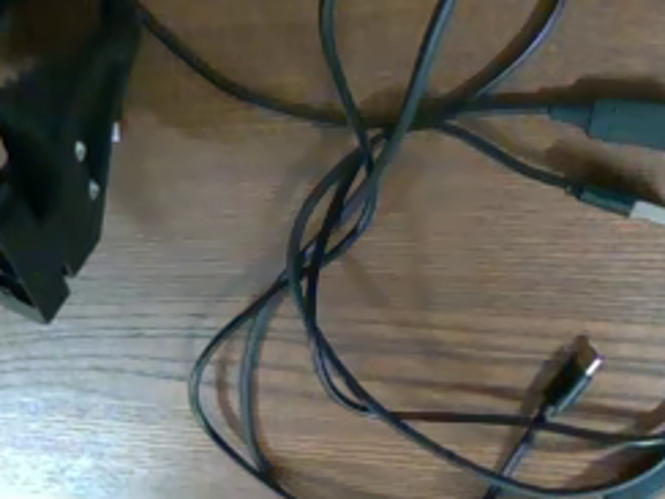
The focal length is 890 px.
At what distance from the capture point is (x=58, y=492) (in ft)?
1.235

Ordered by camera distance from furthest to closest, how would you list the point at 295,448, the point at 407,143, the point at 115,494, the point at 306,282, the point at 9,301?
the point at 115,494, the point at 295,448, the point at 306,282, the point at 407,143, the point at 9,301

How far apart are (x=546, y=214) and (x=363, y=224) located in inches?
2.38

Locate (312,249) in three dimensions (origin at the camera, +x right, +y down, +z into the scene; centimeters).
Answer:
(-0.8, 0.0, 31.3)

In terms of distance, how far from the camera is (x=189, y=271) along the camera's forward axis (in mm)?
330

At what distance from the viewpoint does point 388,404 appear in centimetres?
32.3

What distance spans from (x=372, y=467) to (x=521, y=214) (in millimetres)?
112

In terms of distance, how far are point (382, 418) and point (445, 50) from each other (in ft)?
0.435

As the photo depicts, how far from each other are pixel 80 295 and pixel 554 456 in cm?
18.9

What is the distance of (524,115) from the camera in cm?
28.3

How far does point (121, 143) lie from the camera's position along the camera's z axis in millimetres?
322

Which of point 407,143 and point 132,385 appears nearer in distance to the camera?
point 407,143

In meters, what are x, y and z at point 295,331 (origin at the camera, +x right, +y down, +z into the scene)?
(-0.014, 0.030, 0.325)

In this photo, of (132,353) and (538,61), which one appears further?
(132,353)

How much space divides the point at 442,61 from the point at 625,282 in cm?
9.2

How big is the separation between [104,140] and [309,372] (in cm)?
11.2

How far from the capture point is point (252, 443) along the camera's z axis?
1.125 feet

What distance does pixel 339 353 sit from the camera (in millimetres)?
323

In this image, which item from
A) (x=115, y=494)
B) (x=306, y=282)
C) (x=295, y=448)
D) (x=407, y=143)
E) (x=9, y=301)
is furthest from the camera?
(x=115, y=494)

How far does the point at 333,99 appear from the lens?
0.976 ft

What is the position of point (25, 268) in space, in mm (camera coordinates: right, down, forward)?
(-87, 6, 247)

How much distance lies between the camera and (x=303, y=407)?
0.333 meters
